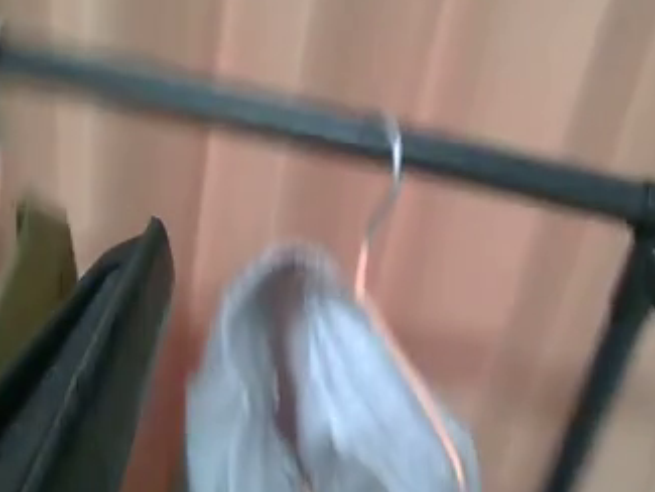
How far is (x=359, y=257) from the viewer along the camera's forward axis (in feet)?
2.293

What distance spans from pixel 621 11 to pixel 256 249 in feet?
1.390

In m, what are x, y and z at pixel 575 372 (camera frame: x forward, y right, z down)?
(0.756, 0.296, 0.150)

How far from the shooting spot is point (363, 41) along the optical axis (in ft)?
2.021

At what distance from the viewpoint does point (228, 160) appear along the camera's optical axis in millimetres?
676

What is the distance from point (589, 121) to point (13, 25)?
1.805ft

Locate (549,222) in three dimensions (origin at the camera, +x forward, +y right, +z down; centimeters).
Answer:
(65.7, 22.7, -2.3)

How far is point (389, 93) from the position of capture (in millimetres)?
627

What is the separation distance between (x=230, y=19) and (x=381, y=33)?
0.140m

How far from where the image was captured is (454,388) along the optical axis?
0.766m

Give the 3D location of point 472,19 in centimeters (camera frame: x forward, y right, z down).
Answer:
(59.5, 13.2, -20.5)

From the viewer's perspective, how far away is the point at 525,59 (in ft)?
1.990

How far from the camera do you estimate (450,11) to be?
59.3 centimetres

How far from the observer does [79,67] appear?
0.311 m

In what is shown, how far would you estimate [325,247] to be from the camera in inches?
27.80
